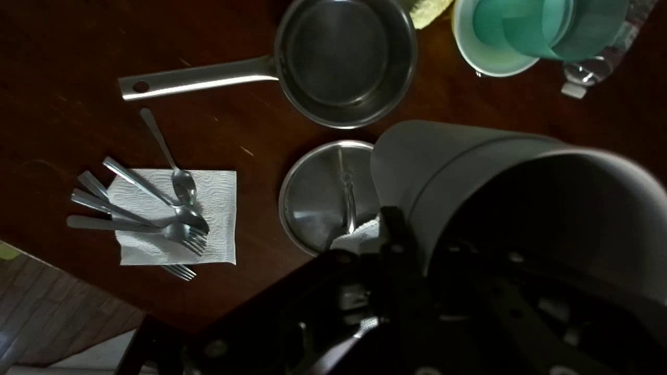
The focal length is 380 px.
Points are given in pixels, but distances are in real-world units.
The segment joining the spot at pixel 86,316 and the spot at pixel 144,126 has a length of 1420 millimeters.
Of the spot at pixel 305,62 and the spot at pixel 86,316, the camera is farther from the spot at pixel 86,316.
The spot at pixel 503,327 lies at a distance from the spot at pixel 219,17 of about 470 millimeters.
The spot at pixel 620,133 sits 586 millimeters from the camera.
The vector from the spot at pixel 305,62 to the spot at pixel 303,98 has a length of 48 millimeters.
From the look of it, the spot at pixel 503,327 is 84 millimeters from the camera.
